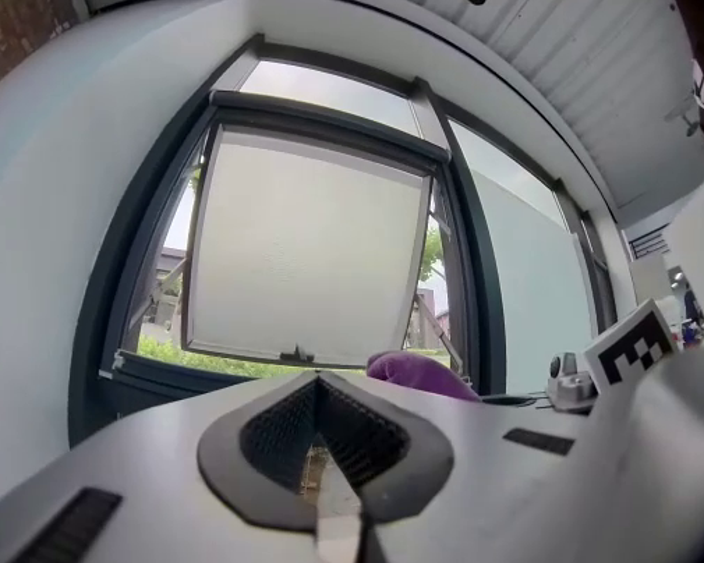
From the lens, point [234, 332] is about 24 inches away.
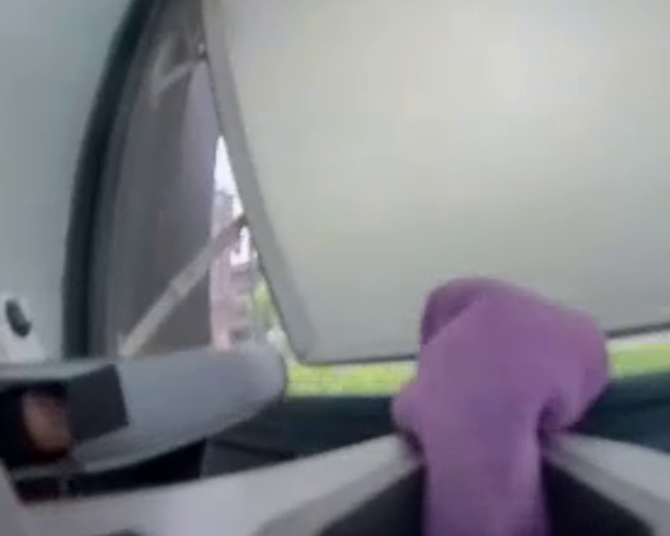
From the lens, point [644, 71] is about 11 inches away.
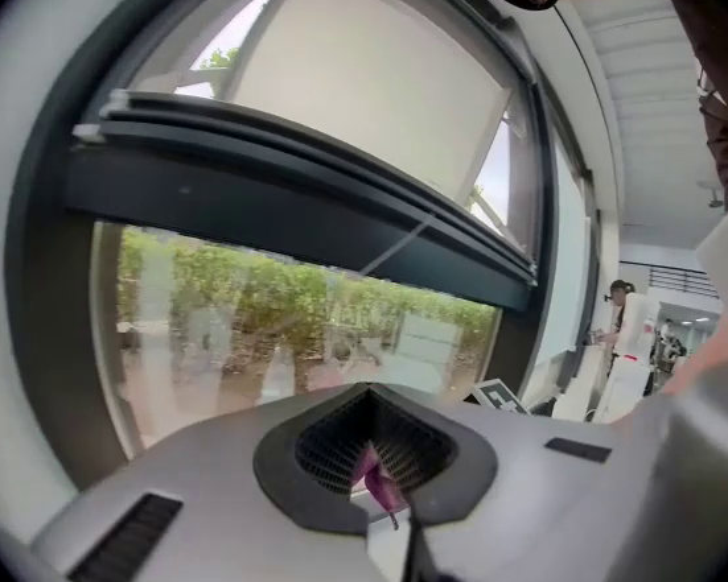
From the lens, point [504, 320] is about 20 inches away.
